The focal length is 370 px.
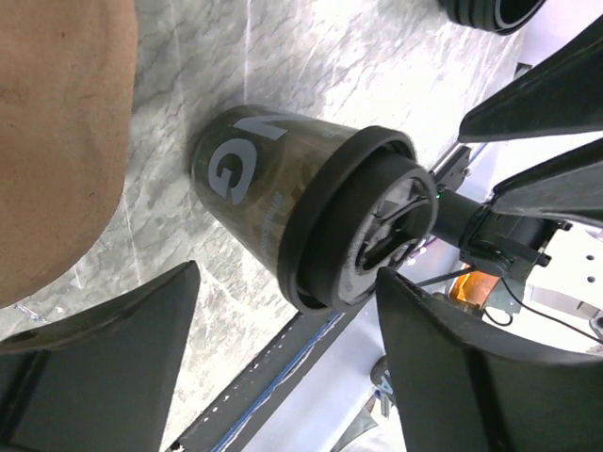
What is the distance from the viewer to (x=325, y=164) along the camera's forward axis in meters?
0.133

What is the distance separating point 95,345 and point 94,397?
0.011 meters

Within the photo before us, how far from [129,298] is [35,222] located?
31 mm

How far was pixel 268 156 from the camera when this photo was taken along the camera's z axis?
0.498 ft

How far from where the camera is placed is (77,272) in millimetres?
178

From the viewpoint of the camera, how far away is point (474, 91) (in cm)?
44.8

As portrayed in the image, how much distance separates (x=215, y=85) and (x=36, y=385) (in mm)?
160

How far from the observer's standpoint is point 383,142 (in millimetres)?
139

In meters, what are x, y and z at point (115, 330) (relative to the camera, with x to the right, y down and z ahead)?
(-0.042, 0.024, 0.084)

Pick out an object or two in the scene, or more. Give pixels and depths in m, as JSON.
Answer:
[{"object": "cup", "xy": [283, 193], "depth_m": 0.141}]

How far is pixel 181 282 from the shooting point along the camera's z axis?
0.423 ft

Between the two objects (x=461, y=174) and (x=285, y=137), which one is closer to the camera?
(x=285, y=137)

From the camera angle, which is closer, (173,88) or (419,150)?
(173,88)

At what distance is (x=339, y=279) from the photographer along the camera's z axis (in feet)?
0.452

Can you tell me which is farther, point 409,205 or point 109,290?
point 109,290

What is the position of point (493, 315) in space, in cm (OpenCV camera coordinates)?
(44.3, 20.1, 84.1)

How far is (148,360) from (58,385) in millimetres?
39

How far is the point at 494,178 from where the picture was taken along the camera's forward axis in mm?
719
